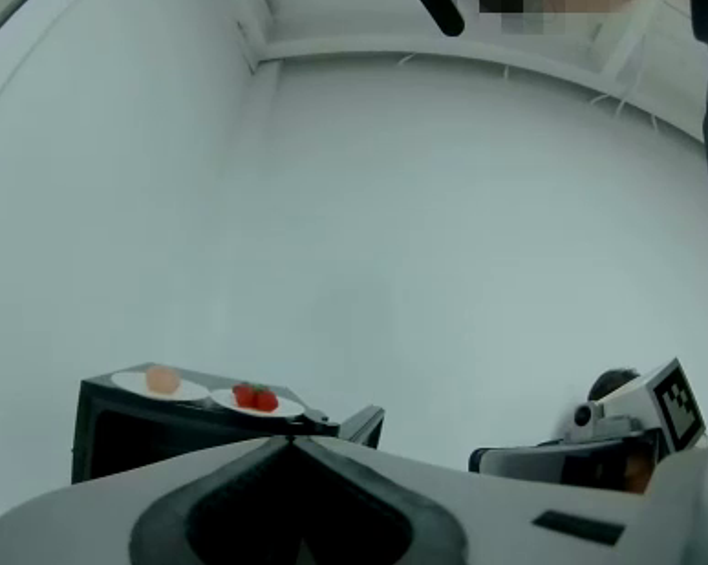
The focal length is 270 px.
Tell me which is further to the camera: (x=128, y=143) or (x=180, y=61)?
(x=180, y=61)

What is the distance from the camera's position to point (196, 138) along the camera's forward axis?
946 mm

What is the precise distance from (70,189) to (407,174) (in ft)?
3.879

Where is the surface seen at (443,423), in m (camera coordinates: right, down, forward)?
(0.337, 0.494, 0.931)

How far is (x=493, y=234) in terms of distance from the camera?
1094mm

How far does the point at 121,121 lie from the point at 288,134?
2.529 ft

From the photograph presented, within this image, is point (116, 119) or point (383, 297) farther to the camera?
point (383, 297)

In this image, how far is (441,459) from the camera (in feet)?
2.939

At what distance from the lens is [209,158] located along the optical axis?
105.5 cm

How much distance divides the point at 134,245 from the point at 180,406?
67.6 centimetres

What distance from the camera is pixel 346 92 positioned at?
1282 mm

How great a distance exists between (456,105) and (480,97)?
15.4 centimetres

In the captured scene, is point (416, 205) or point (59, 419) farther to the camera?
point (416, 205)

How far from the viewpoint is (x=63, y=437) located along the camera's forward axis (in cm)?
41.8

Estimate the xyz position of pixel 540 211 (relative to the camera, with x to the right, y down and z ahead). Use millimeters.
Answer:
(802, -304, 1115)

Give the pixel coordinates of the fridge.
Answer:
[139,430]

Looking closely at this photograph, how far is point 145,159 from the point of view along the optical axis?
2.311ft

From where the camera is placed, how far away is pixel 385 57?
1346 mm
